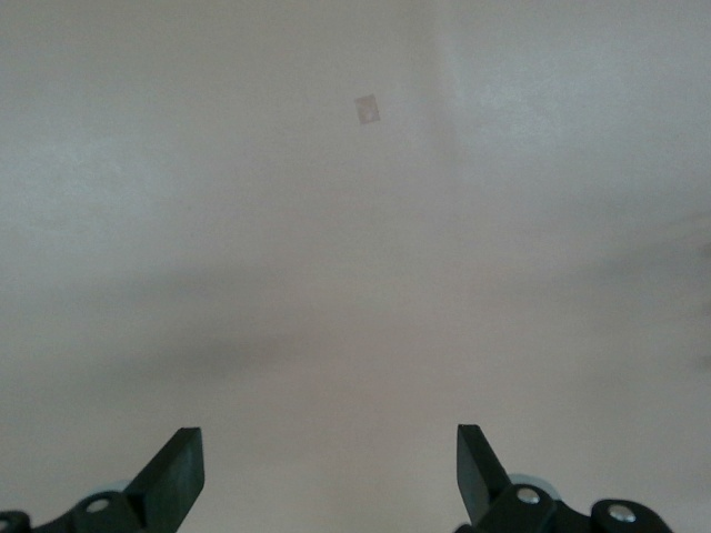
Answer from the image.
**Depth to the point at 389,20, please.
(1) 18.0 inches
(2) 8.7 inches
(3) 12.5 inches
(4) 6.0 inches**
1

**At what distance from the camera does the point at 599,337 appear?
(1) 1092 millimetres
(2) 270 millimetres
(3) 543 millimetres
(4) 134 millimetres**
3

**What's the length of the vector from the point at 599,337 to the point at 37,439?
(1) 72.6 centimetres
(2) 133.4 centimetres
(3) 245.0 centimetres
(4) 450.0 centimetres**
1

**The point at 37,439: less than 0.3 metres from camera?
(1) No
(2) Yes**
1

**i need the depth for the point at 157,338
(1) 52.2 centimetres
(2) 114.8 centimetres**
1

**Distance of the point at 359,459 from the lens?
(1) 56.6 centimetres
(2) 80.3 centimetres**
1

